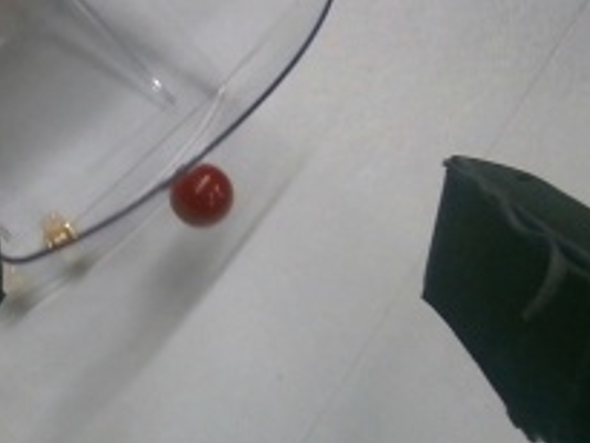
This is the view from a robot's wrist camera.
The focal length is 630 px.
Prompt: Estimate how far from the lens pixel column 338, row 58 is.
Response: 25.4 centimeters

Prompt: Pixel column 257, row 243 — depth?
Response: 20.0 centimeters

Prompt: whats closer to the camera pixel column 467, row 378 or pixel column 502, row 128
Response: Pixel column 467, row 378

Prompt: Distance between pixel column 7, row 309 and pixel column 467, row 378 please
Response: 14.0 centimeters

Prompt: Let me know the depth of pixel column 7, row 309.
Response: 16.1 centimeters

